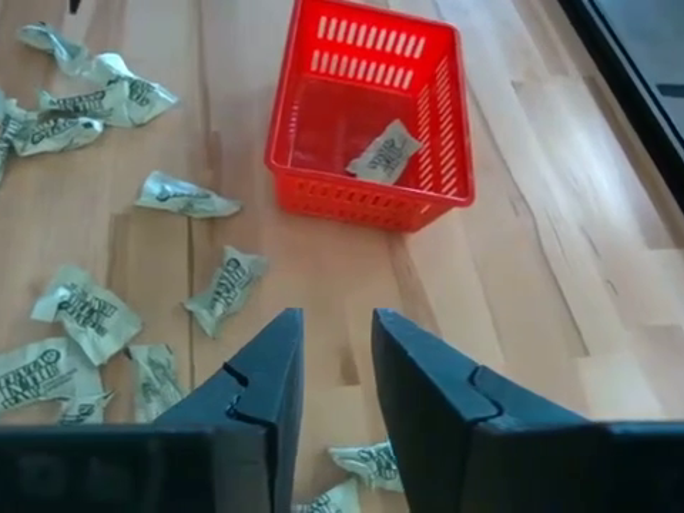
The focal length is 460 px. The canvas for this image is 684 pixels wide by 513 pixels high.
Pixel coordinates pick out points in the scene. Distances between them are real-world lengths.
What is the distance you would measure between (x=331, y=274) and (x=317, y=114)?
12.5cm

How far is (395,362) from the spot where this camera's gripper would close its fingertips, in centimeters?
2.2

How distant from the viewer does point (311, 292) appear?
26.7cm

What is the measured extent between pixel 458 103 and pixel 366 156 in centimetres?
6.5

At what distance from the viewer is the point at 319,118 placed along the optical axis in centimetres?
32.8

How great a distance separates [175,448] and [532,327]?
0.287 metres

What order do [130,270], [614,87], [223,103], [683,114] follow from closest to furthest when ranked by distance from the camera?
[130,270] → [223,103] → [614,87] → [683,114]

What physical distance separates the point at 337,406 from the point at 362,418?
1.4 centimetres

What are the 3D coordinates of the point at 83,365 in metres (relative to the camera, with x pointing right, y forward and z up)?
(-0.125, 0.215, -0.053)

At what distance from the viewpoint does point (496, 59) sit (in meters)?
0.408

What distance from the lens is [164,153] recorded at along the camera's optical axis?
0.945 ft

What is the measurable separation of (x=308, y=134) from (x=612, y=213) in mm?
226

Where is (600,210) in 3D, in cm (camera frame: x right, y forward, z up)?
(18.5, 34.8, 3.3)

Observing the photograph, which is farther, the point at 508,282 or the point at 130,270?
the point at 508,282

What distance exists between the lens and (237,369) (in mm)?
72

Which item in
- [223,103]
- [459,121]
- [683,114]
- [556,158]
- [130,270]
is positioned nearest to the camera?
[130,270]

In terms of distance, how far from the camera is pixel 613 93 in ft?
1.374

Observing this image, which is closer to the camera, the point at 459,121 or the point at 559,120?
the point at 459,121

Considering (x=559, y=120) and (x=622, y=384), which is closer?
(x=622, y=384)

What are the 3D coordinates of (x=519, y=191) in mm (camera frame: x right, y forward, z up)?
(125, 341, 46)

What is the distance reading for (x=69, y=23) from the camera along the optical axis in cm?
32.1

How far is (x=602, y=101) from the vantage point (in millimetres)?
411

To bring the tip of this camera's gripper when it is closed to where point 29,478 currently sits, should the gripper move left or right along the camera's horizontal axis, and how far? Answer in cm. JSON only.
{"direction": "left", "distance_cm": 2.5}

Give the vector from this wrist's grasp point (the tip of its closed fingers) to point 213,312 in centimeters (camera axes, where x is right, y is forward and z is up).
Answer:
(-7.0, 13.2, -1.2)

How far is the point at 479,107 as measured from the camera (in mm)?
375

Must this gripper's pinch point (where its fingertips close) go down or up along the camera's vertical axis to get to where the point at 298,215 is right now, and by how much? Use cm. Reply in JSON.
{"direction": "up", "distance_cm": 4.3}

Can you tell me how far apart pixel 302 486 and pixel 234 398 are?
0.590ft
